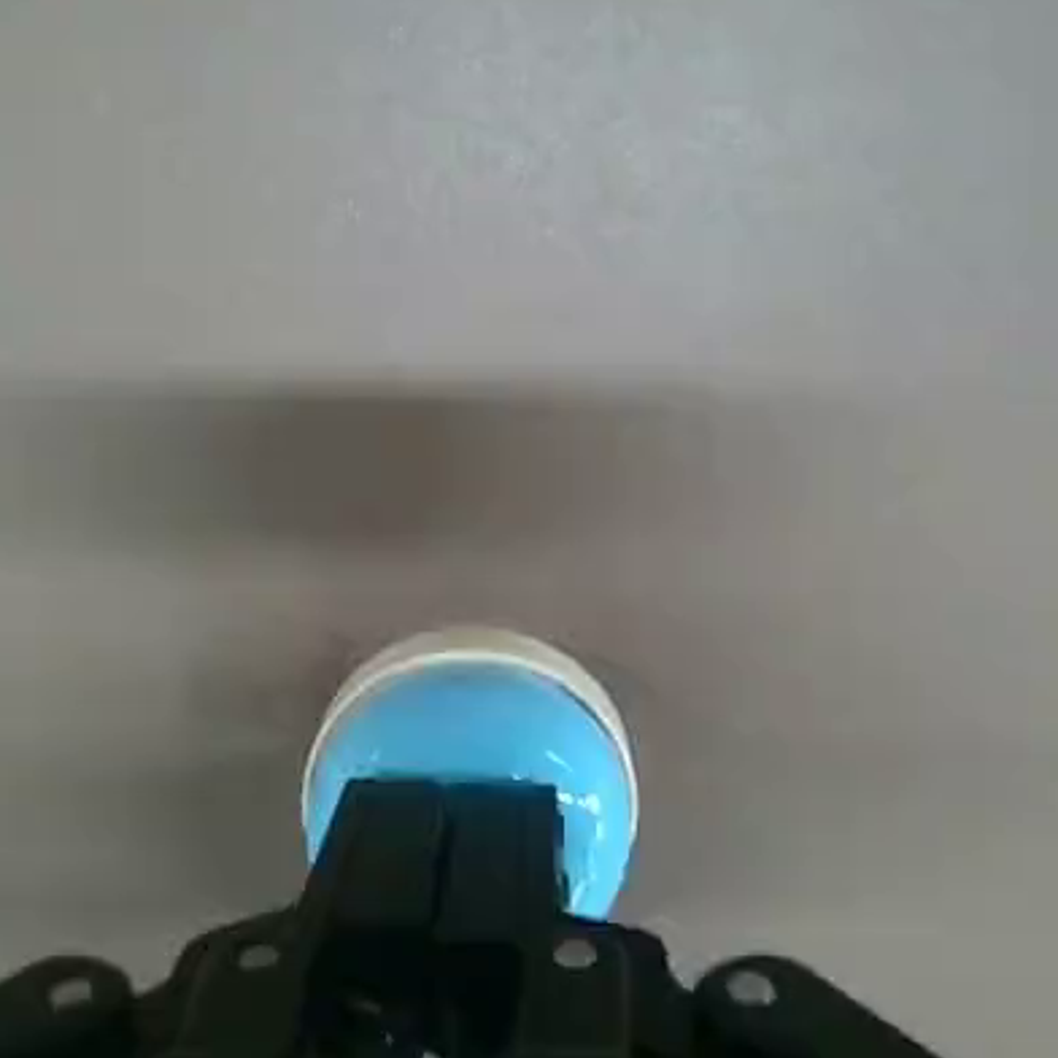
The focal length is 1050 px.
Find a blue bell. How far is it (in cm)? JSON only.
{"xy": [470, 740], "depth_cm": 17.4}
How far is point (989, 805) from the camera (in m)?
0.206
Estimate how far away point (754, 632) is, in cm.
19.8
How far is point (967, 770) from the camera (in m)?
0.204
